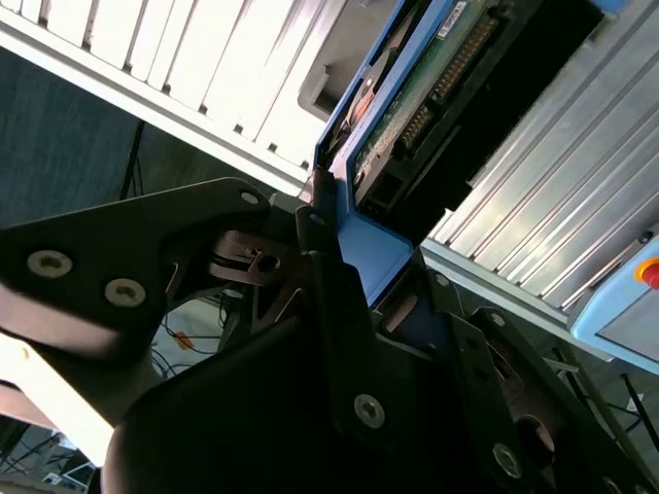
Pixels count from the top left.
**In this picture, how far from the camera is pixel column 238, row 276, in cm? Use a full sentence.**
The camera is separated from pixel column 238, row 276 by 10.7cm.

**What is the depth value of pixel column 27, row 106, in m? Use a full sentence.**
Pixel column 27, row 106 appears at a camera distance of 1.226m.

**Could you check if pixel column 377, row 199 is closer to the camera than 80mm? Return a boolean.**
false

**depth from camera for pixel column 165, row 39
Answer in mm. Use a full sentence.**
Looking through the camera, pixel column 165, row 39 is about 382mm away.

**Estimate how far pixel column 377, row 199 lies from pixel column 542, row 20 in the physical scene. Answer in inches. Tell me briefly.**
Straight-line distance, pixel column 542, row 20 to pixel column 377, row 199: 2.4in.

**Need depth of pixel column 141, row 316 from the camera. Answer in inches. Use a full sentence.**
The distance from the camera to pixel column 141, row 316 is 2.6in.

